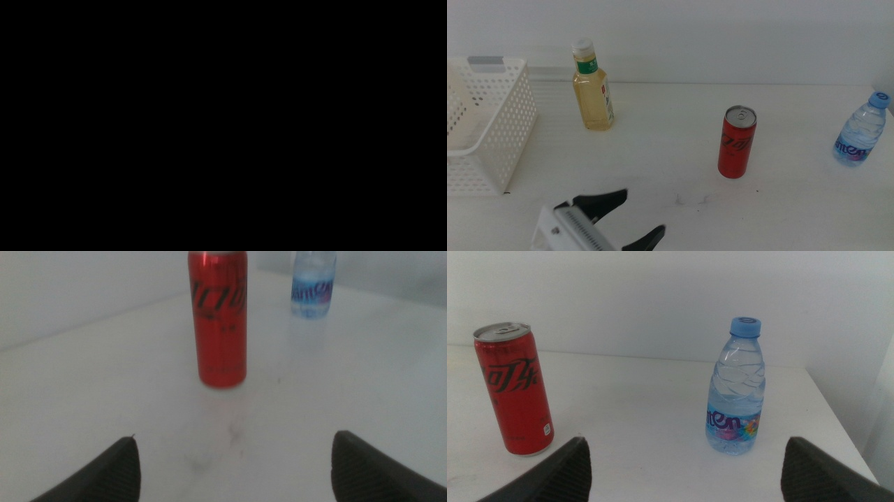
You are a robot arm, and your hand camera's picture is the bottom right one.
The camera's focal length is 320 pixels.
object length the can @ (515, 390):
0.15 m.
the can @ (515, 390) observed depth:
0.33 m.
